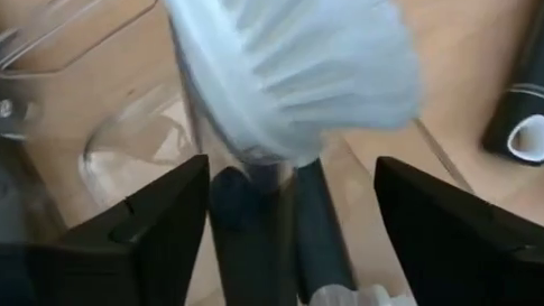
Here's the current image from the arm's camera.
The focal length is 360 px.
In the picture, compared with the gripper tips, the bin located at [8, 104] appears higher.
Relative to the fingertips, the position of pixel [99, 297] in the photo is lower.
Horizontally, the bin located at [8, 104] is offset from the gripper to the left.
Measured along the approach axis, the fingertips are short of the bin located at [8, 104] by 11.8cm.
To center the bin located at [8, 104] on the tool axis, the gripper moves 16.2cm left and 2.0cm down.
